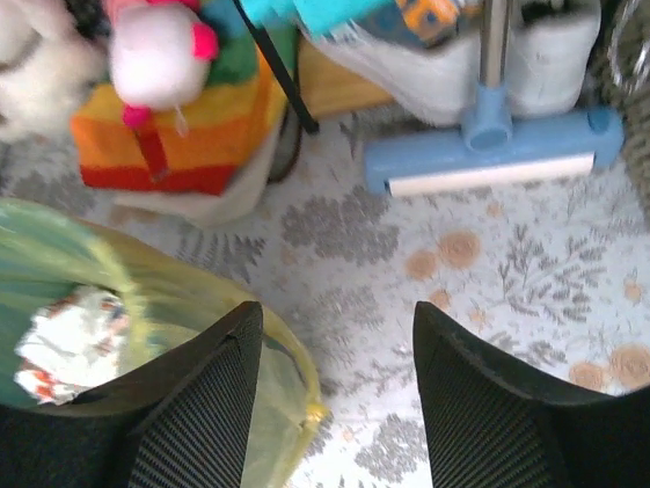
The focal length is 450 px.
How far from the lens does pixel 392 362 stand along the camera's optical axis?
0.43 m

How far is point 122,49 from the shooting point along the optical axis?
18.59 inches

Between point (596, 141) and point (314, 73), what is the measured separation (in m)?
0.29

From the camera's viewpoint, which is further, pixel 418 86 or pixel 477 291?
pixel 477 291

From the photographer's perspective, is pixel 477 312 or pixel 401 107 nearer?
pixel 477 312

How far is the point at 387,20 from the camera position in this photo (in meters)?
0.29

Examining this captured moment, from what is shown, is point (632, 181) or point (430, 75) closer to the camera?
point (430, 75)

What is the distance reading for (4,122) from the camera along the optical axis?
0.58m

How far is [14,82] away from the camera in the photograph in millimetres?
523

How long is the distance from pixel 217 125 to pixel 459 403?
0.46m

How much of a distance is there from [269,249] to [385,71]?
22.8 cm

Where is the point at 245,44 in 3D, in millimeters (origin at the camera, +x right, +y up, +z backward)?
(-88, 221, -503)

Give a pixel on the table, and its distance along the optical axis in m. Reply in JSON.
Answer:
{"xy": [520, 259], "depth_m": 0.425}

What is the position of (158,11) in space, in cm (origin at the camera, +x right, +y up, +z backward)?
(-17.3, 24.1, -47.1)

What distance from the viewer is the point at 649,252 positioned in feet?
1.30

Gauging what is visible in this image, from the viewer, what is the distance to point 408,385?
0.42 metres

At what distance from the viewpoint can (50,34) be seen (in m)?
0.50

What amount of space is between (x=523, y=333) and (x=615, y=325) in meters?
0.08
